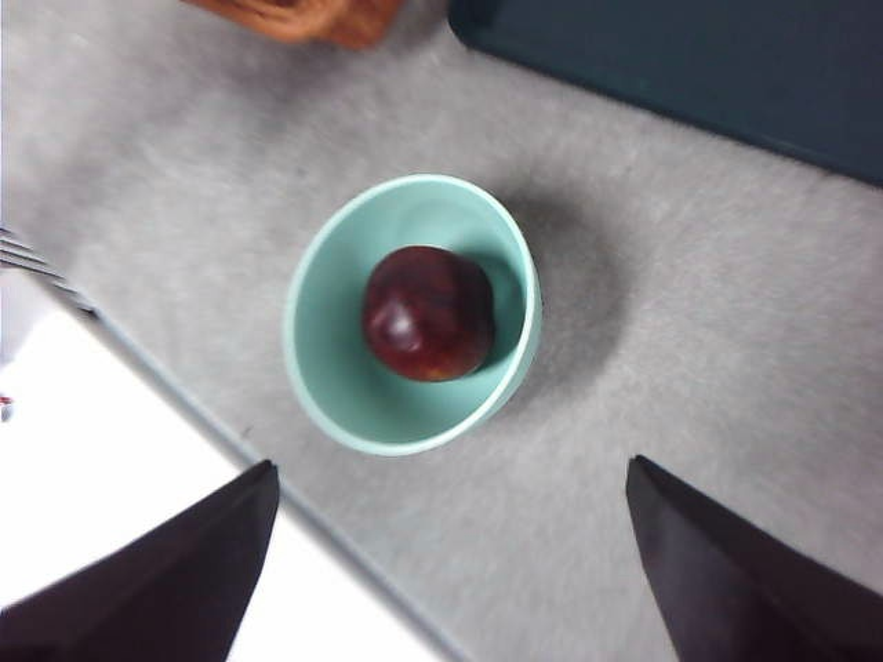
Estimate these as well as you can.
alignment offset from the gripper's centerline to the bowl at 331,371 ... Left 56 mm, then down 50 mm
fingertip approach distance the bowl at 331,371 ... 156 mm
